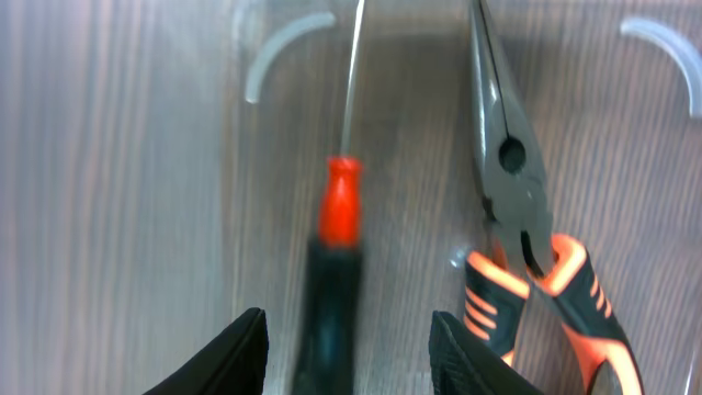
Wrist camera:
camera fixed. does the orange-and-black pliers at (x=544, y=254) move left or right to get centred horizontally?
Left
Would a straight-line move of 3 cm from the gripper's fingertips be enough to reach the screwdriver at (x=323, y=376)?
No
For the screwdriver at (x=323, y=376) to reach the orange-and-black pliers at (x=544, y=254), which vertical direction in the image does it need to move?
Up
